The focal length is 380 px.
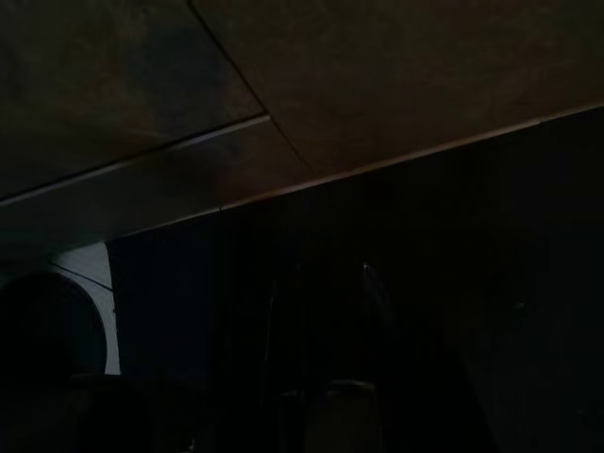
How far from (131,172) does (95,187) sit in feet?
0.190

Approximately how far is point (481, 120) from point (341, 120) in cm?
21.5

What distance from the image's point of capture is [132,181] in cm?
45.5

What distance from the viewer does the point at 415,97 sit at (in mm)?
390

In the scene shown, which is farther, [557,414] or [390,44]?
[557,414]

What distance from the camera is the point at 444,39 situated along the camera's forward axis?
0.300 m

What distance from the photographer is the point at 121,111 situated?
30.9 cm

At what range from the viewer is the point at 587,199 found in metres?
0.555

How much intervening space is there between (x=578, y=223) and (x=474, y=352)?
24.3 cm

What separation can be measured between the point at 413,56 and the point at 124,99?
0.234 meters

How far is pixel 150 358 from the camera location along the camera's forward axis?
2.338 feet

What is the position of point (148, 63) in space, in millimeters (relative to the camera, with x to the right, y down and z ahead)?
(-104, -107, 260)

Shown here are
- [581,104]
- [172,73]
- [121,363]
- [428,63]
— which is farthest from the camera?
[121,363]

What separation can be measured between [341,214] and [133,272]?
0.419 meters

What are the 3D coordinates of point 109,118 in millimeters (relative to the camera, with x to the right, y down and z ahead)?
(-158, -84, 315)

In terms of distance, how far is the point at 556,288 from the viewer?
55.4cm

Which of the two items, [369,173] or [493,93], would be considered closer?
[493,93]

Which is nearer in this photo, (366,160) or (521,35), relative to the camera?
(521,35)

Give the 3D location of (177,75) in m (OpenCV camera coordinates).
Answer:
(-0.090, -0.106, 0.278)

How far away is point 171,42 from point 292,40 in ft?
0.264

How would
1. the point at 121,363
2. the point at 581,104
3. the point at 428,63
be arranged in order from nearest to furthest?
the point at 428,63 < the point at 581,104 < the point at 121,363

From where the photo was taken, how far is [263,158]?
1.528 ft

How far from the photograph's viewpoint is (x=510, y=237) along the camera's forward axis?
0.577 metres
